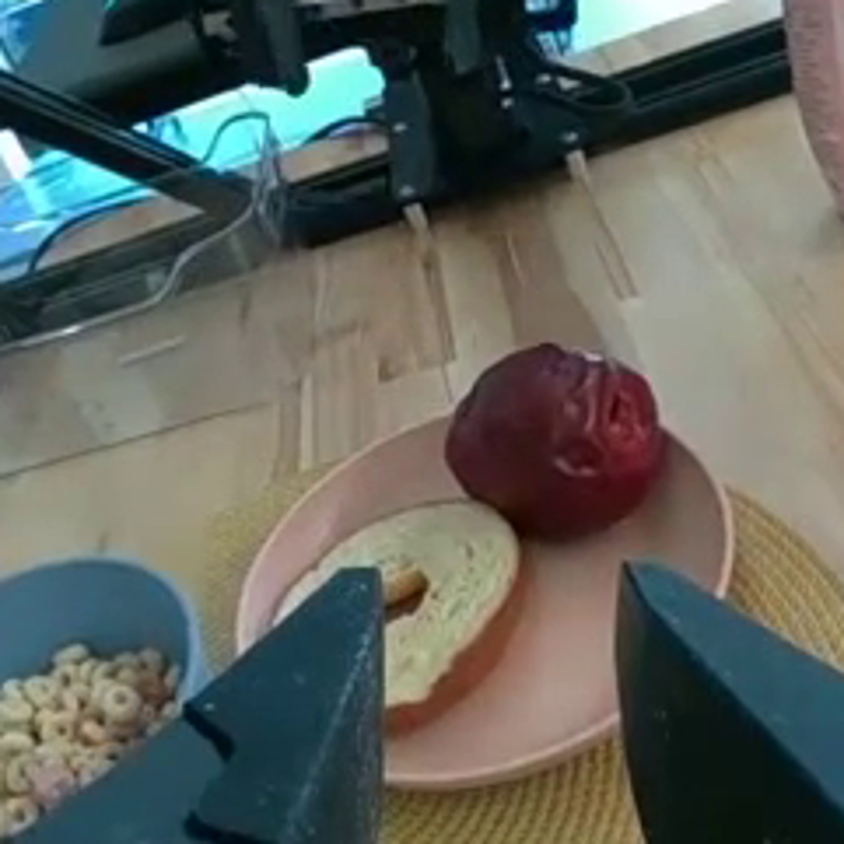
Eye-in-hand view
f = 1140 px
> the move from the red apple at pixel (555, 450) to the bagel at pixel (446, 555) in camera left/right, up/down, forward/back?
Left by 1.6 inches, then down by 1.7 inches, then forward by 0.9 inches.
> Is the measured width of the red apple below 2 inches? Reply YES or NO.
NO.
